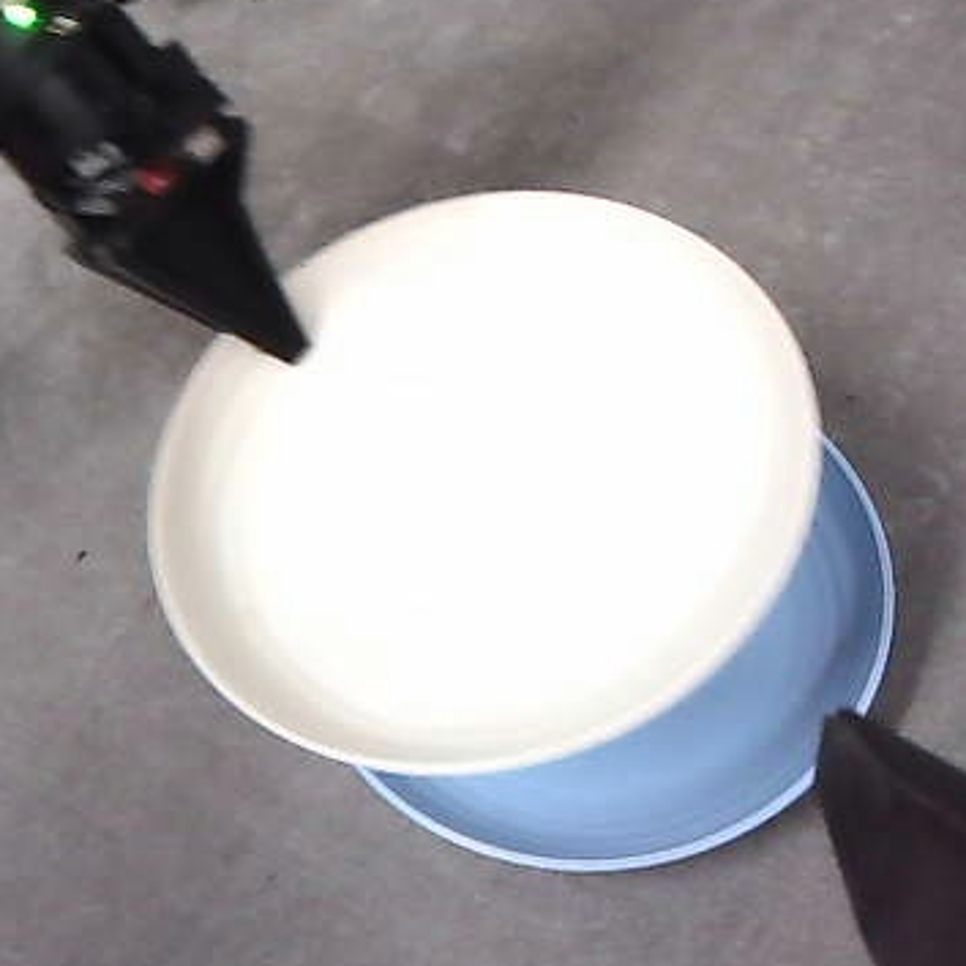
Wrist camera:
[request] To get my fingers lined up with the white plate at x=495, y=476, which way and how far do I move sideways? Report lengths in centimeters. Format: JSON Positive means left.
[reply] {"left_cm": -4.0}
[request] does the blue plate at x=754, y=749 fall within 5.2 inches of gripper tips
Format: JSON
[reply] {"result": false}
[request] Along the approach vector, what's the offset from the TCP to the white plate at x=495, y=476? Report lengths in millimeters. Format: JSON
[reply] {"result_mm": 247}
